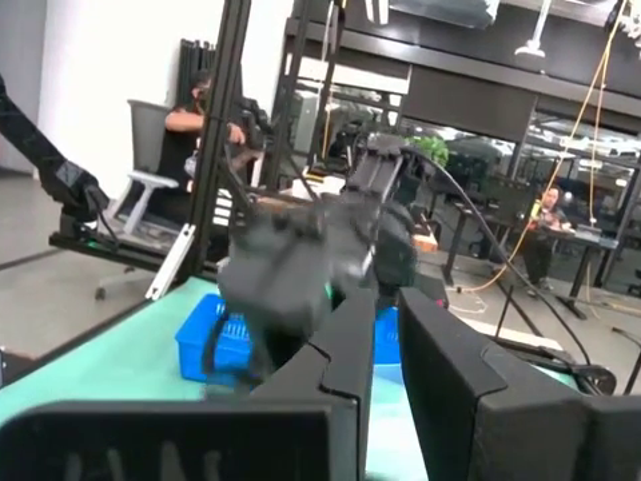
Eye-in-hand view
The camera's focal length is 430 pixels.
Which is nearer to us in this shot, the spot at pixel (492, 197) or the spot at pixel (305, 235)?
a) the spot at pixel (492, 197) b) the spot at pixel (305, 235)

b

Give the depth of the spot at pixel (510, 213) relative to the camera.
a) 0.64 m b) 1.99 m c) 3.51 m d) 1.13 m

c

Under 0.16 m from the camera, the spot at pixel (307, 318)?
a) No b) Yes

a

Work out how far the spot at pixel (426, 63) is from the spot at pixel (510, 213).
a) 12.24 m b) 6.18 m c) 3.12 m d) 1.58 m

d

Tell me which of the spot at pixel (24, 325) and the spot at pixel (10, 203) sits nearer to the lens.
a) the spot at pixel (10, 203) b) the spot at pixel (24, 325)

b

